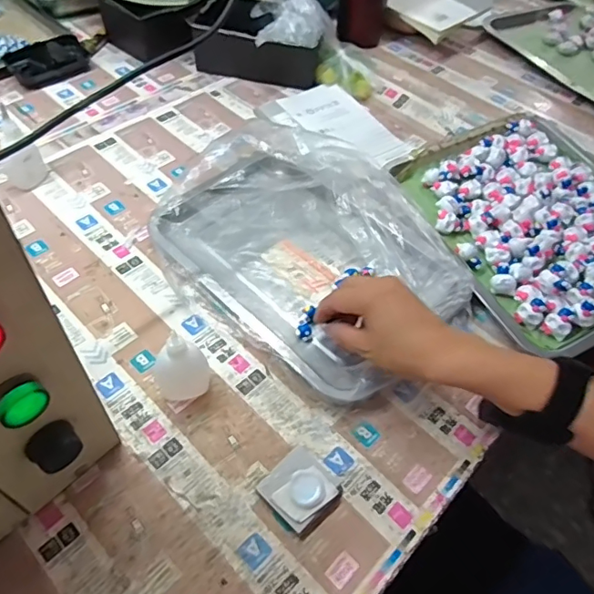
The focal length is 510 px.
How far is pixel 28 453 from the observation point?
329mm

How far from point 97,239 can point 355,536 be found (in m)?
0.396

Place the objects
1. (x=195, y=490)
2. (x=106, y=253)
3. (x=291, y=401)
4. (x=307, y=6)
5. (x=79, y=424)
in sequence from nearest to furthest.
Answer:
(x=79, y=424) → (x=195, y=490) → (x=291, y=401) → (x=106, y=253) → (x=307, y=6)

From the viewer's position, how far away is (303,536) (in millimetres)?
388

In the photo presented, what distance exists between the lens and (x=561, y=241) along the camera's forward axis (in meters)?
0.565

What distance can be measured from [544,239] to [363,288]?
0.851ft

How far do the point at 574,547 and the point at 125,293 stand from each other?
1.035 meters

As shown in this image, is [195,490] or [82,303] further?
[82,303]

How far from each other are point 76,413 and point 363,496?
229mm

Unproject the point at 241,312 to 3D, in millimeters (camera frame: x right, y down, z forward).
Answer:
(-53, 14, 489)

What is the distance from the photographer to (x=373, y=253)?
1.814 feet

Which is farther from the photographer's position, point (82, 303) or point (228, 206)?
point (228, 206)

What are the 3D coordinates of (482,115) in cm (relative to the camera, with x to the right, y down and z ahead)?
(25.7, -25.2, 70.2)

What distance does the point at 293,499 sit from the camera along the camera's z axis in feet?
1.277

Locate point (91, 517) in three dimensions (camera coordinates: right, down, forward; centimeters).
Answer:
(-15.6, 16.7, 38.5)

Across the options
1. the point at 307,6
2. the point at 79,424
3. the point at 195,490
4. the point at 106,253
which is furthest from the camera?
the point at 307,6

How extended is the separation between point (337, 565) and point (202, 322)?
246mm

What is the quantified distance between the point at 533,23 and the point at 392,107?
1.064ft

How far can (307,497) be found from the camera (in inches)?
15.36

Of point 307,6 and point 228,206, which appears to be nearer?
point 228,206

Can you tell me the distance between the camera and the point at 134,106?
2.306 ft

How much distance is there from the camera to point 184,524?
0.386 m

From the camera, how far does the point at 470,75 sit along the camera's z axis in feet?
2.518
